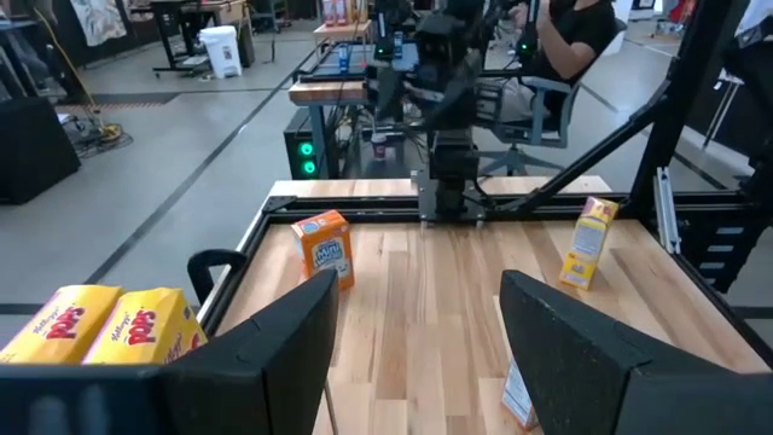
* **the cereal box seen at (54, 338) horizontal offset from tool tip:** Left: 19.5 cm.
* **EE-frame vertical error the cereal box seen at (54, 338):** Down: 7.9 cm.
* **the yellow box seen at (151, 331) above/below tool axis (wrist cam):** Down: 7.6 cm.
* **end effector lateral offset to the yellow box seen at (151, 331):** Left: 14.3 cm.
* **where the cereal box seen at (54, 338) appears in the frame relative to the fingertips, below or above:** Below.
